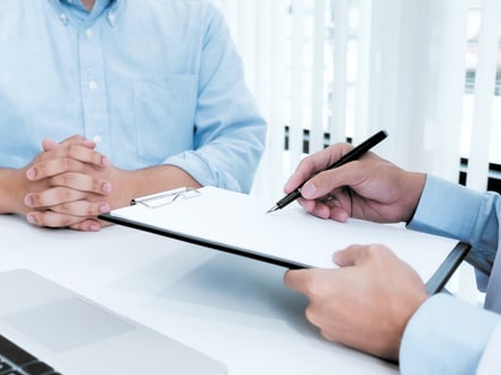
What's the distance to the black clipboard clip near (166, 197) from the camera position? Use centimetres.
It's about 91 cm away.
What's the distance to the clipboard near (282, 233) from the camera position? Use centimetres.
It's about 85 cm away.
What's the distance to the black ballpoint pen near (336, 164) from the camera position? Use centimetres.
It's about 96 cm away.
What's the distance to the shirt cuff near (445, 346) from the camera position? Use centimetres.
It's about 72 cm away.
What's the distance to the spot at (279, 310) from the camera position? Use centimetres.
It's about 83 cm away.
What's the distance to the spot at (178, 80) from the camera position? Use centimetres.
It's about 134 cm away.
